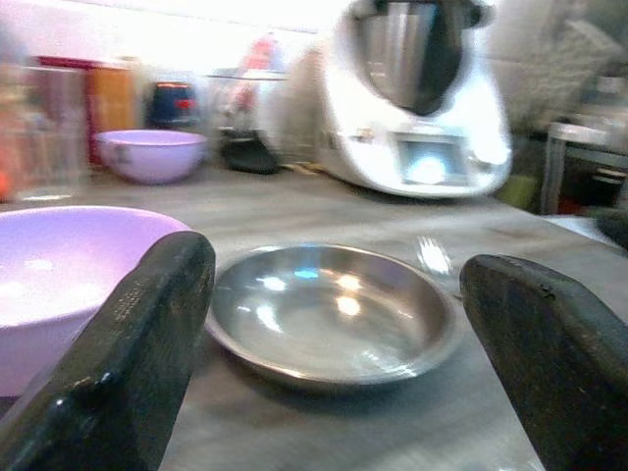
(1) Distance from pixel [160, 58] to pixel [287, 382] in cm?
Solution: 65.9 centimetres
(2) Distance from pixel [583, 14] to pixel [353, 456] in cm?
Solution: 102.7 centimetres
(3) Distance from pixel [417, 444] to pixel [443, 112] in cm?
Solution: 54.8 centimetres
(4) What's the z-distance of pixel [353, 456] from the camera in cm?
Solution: 17.5 centimetres
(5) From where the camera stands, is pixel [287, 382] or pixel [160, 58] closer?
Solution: pixel [287, 382]
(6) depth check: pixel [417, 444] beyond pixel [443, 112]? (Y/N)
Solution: N
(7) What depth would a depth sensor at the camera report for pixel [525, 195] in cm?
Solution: 84.7 centimetres
